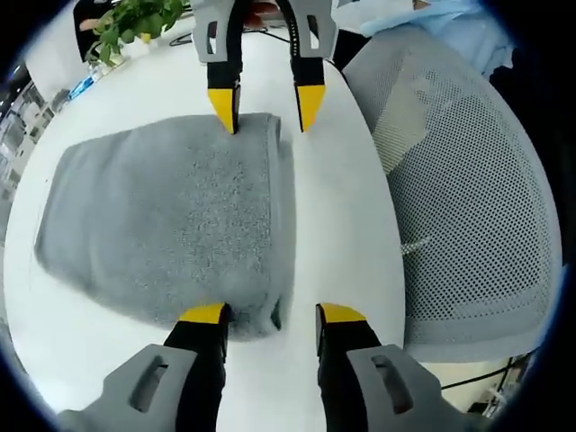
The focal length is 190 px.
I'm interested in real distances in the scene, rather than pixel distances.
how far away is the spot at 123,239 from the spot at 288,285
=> 0.140 m.
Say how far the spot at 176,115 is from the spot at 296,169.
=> 0.168 m.
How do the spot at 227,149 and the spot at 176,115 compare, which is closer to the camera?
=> The spot at 227,149.
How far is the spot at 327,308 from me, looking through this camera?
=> 0.097 m.
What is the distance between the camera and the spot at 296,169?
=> 0.164 m.
